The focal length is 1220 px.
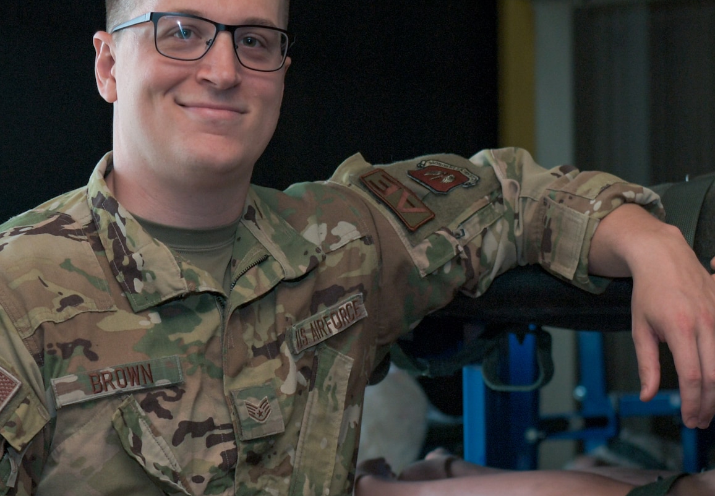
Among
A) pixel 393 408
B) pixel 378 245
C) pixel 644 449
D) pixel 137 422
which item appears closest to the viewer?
pixel 137 422

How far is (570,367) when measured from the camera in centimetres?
629

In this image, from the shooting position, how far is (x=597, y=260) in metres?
1.56

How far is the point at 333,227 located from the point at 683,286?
0.46m

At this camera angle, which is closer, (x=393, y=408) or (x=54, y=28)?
(x=393, y=408)

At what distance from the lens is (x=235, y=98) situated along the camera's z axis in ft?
4.67

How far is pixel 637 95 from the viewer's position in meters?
6.42

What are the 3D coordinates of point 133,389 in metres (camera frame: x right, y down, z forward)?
(-0.25, 0.16, 1.38)

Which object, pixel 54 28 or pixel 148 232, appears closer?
pixel 148 232

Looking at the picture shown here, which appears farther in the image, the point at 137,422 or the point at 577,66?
the point at 577,66

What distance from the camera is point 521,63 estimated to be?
253 inches

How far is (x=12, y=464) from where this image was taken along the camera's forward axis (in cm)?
129

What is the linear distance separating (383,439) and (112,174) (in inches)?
74.5

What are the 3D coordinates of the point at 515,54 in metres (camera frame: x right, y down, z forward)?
(0.83, -1.02, 6.40)

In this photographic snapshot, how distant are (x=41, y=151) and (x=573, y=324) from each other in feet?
9.25

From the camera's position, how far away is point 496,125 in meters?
6.38

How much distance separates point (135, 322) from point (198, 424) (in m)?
0.14

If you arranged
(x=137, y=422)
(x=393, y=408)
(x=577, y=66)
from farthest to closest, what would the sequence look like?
(x=577, y=66) > (x=393, y=408) > (x=137, y=422)

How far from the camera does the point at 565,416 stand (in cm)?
381

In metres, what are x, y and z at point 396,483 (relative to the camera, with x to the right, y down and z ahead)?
(0.06, 0.35, 1.81)

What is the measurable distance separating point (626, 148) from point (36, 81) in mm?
3373

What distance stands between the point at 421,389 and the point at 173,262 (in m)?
2.36

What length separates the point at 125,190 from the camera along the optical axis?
4.89 ft
